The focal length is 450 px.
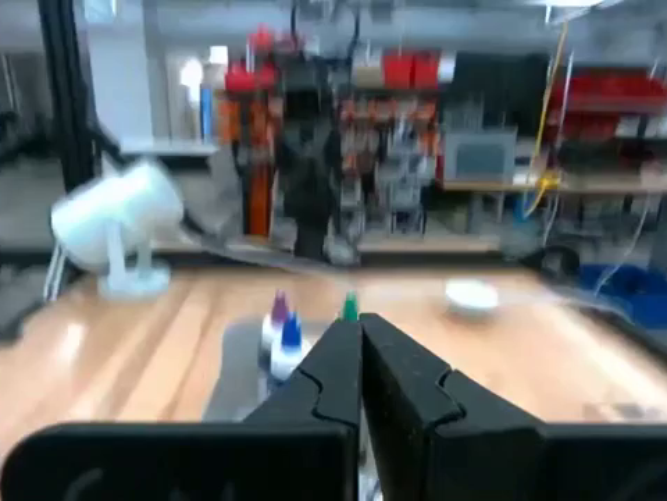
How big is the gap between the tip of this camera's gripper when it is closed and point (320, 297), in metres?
0.530

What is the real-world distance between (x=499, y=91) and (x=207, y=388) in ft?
12.380

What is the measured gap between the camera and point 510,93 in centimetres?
363.2

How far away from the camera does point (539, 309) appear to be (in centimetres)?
61.5

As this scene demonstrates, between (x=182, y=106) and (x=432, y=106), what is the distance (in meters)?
3.241

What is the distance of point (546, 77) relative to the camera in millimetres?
3638

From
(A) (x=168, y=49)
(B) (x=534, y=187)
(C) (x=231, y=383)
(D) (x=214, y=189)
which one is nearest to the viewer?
(C) (x=231, y=383)

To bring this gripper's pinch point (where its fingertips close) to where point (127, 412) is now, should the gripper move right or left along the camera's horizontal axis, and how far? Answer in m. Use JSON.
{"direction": "left", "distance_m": 0.186}

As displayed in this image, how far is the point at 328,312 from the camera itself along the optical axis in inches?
23.32

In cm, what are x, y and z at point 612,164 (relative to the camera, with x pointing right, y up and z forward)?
(158.7, 48.8, 262.7)

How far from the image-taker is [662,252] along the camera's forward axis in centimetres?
265.8

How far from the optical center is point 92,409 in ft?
1.259

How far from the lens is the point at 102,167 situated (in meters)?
0.684

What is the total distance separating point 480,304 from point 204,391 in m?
0.347

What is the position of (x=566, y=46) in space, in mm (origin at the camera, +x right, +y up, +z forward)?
(2281, 2000, 4507)

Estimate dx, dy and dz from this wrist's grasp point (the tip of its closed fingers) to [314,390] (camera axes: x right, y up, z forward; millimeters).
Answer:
(-9, -2, -43)

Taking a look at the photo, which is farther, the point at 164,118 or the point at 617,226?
the point at 164,118

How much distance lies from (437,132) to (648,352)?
1.849 meters

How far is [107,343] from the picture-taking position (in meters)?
0.495

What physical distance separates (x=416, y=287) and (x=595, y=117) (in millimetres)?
3649

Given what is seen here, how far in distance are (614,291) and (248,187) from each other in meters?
2.010

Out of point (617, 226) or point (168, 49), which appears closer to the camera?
point (617, 226)

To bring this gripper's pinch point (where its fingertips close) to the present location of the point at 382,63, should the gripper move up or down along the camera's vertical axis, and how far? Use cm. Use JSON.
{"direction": "up", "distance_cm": 89.4}

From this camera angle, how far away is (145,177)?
60.2cm

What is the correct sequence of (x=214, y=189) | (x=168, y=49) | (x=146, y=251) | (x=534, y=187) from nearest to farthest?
(x=146, y=251) < (x=534, y=187) < (x=214, y=189) < (x=168, y=49)

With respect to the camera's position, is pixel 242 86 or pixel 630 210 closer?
pixel 242 86

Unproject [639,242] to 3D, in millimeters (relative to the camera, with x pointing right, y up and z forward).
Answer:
(2248, 56, 3388)
